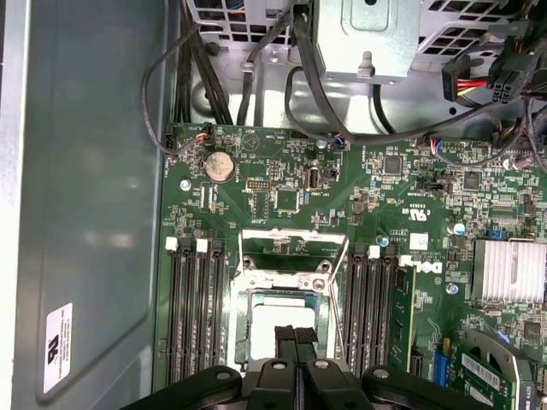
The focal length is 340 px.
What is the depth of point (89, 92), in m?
0.14
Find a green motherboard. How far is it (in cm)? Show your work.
Pixel: (408, 213)
Opposite edges: (159, 257), (474, 257)
Size in the image = 474 - 159 = 315 px
True size ≈ 22.7 cm
Distance from the camera = focal length × true size / size in the image = 340 × 22.7 / 315 = 24.5 cm
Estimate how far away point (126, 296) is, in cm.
19.4
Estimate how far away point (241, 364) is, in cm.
23.9
